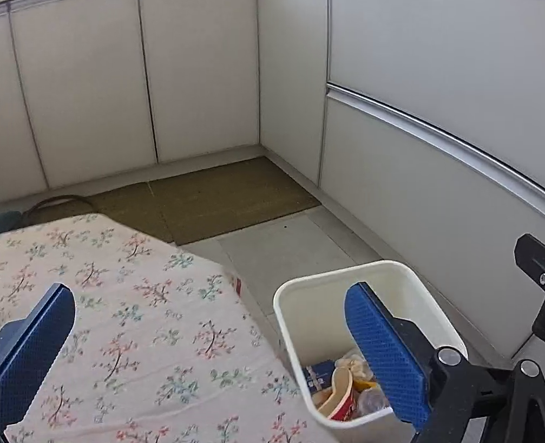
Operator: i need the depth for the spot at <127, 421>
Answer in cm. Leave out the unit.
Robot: 27.9
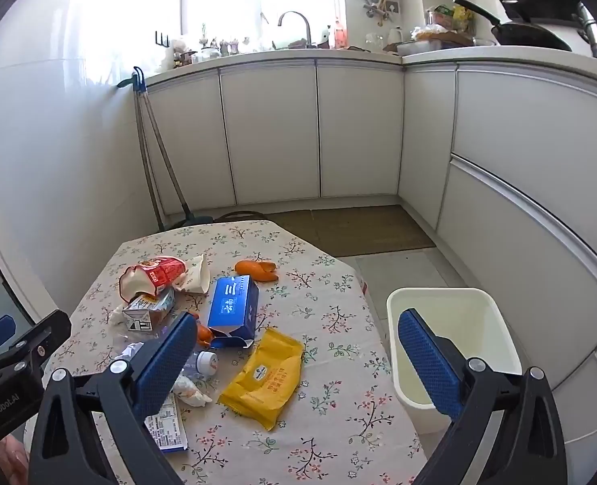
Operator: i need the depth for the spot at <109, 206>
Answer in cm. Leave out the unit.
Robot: 70.8
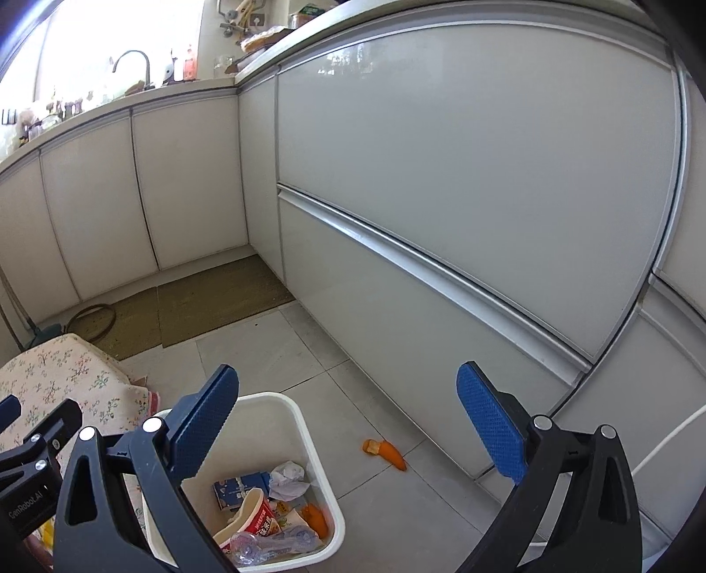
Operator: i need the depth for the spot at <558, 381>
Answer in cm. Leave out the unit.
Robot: 21.2
